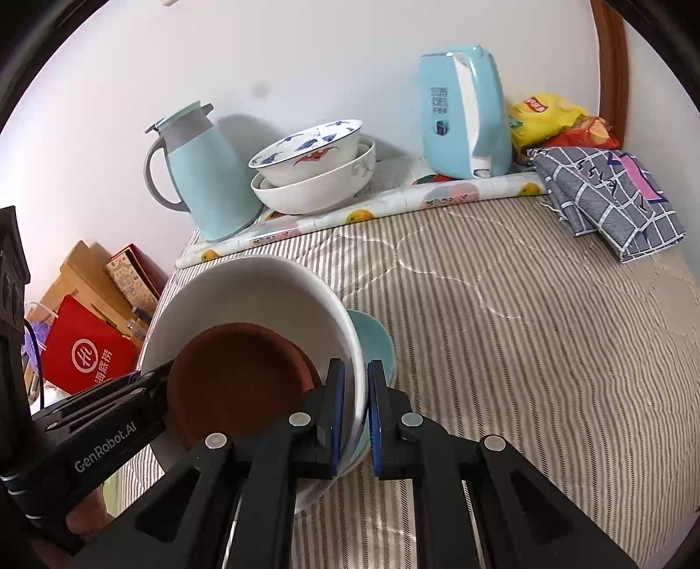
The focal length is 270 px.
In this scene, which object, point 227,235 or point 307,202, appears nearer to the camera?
point 307,202

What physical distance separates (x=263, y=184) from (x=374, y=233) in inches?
7.31

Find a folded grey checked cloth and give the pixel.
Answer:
(608,197)

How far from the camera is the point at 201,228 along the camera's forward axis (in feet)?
1.335

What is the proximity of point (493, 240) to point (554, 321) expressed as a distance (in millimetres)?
120

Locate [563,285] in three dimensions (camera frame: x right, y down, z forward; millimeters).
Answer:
(218, -14, 221)

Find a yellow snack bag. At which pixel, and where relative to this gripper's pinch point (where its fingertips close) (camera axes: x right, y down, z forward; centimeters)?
(547,118), offset (31.8, -33.5, 15.6)

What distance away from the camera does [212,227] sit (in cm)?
40.0

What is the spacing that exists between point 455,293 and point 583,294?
0.148m

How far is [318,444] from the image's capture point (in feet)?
0.228

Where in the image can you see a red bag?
[88, 355]

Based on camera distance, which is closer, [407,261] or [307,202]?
[407,261]

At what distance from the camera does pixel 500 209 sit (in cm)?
30.6

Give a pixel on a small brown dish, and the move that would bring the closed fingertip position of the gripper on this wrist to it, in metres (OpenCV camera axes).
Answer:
(236, 377), offset (-0.057, 0.001, -0.013)

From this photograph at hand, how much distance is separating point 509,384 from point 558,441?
2.70 inches

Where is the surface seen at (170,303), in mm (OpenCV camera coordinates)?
(-101, 3, 122)

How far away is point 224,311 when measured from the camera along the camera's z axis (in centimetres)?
14.2

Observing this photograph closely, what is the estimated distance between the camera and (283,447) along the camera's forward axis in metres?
0.064

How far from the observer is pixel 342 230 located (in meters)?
0.351

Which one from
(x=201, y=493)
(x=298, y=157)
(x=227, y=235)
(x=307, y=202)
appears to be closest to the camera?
(x=201, y=493)

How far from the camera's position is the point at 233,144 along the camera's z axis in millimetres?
416
